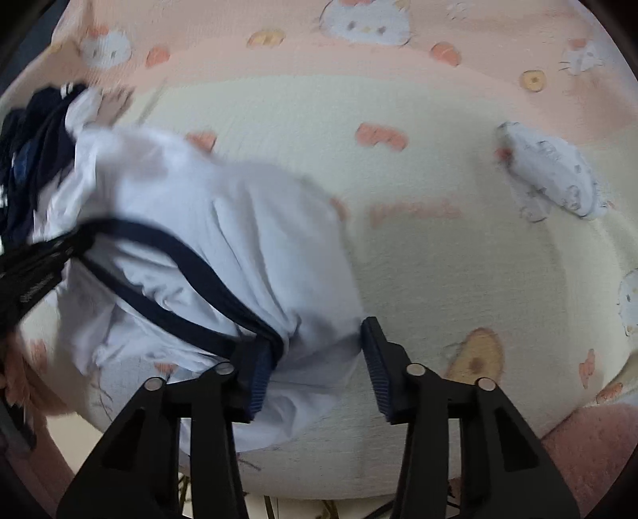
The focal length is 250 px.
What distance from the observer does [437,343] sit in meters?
0.14

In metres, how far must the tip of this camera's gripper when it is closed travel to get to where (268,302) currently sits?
0.03

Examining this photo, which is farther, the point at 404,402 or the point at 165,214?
the point at 165,214

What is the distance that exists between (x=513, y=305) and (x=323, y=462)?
0.18 m

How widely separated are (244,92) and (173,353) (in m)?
0.29

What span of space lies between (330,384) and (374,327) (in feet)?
0.14

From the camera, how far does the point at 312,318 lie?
0.386 feet

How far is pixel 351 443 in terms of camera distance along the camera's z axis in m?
0.12

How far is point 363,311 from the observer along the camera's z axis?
0.15 m

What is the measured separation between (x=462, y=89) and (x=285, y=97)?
0.28m

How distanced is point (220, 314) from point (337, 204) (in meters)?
0.11

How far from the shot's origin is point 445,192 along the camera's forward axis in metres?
0.18

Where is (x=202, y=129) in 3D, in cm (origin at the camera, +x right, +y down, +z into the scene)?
(-12.4, -14.6, 21.0)

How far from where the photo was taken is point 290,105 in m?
0.22

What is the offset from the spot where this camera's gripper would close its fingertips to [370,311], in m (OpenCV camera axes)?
(0.031, -0.009, 0.018)

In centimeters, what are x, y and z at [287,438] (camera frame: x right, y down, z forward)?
(-1.7, 9.4, 11.0)

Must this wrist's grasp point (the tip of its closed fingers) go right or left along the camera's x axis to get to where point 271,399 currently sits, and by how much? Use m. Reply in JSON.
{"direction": "left", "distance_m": 0.025}

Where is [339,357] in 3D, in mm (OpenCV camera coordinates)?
(11, 46, 120)

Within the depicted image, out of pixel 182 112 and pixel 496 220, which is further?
pixel 182 112

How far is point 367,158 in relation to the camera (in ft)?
0.64

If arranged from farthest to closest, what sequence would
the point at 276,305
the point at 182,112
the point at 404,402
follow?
1. the point at 182,112
2. the point at 276,305
3. the point at 404,402

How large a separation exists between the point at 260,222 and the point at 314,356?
0.255 ft

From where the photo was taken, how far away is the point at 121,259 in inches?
5.07

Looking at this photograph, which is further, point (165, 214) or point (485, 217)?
point (485, 217)

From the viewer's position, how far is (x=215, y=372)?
0.251ft

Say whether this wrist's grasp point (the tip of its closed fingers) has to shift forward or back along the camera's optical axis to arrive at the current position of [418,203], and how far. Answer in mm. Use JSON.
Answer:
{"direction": "forward", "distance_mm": 49}

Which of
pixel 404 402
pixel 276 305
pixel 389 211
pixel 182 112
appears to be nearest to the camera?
pixel 404 402
